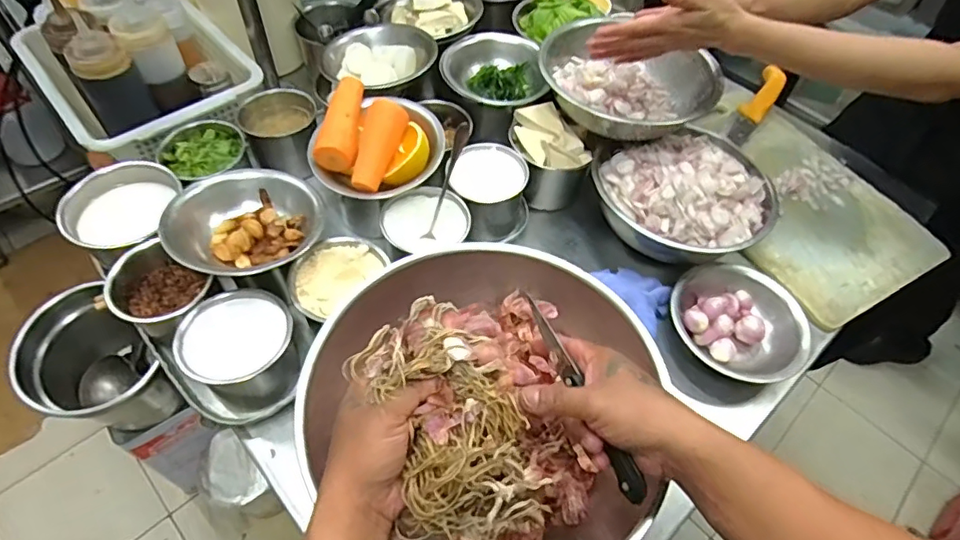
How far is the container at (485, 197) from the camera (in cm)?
68.8
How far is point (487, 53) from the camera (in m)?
0.723
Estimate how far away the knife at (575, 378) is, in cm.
42.4
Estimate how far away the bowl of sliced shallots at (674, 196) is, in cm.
67.4
